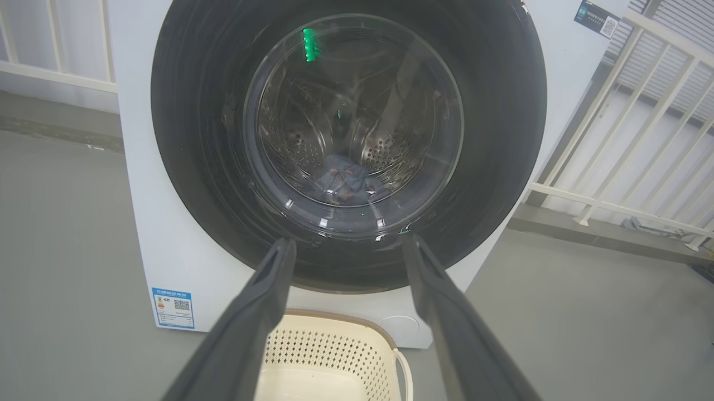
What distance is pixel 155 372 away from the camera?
459 millimetres

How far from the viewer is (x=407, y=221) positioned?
415 mm

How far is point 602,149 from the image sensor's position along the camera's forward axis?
3.499 ft

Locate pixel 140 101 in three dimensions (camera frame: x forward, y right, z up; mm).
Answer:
(317, -258, 112)

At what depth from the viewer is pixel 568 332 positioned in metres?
0.774

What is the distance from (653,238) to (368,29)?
5.930 feet

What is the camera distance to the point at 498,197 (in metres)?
0.367

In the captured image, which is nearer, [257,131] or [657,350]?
[257,131]

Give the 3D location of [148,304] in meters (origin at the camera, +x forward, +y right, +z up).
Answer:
(0.561, -0.439, -0.231)

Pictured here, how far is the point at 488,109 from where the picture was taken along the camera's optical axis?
324 mm

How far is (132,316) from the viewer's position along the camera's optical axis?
1.741 ft

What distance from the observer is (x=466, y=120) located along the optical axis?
339mm

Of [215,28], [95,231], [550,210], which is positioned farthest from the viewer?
[550,210]

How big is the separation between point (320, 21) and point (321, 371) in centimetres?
59.3

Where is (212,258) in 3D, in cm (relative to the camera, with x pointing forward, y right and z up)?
(43.7, -23.3, -10.3)

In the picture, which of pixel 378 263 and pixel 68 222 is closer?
pixel 378 263

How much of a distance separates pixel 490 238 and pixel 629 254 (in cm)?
137.5

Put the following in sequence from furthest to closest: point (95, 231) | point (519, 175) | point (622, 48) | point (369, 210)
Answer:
1. point (622, 48)
2. point (95, 231)
3. point (369, 210)
4. point (519, 175)

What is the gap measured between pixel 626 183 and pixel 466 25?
4.615 ft

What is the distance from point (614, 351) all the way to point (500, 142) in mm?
858

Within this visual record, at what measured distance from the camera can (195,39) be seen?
0.862ft

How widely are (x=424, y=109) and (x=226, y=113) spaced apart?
25.1 cm

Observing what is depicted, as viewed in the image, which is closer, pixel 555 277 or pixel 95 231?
pixel 95 231
